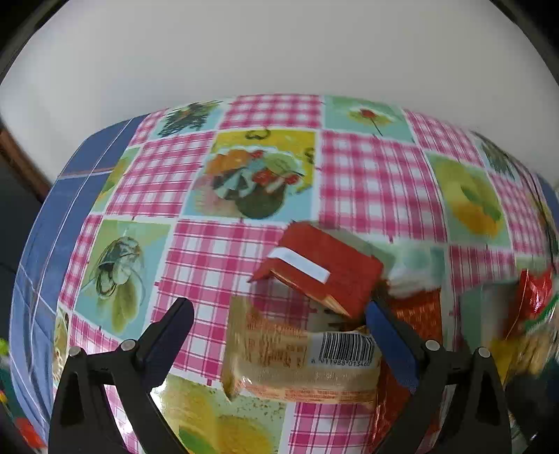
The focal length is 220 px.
Input: Depth to point (166, 345), please.
Output: 7.4 cm
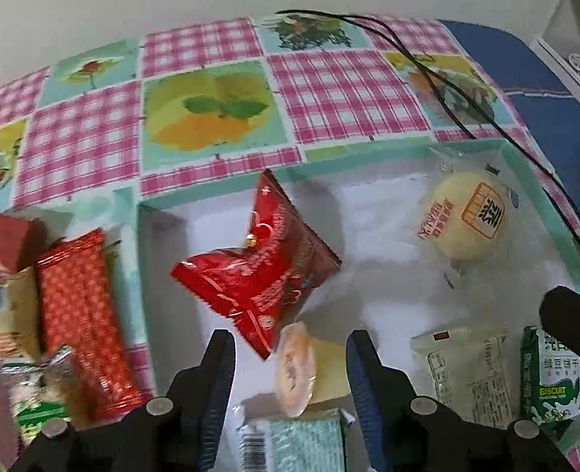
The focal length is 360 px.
Input: Depth to point (345, 133), please.
Output: 27.8 cm
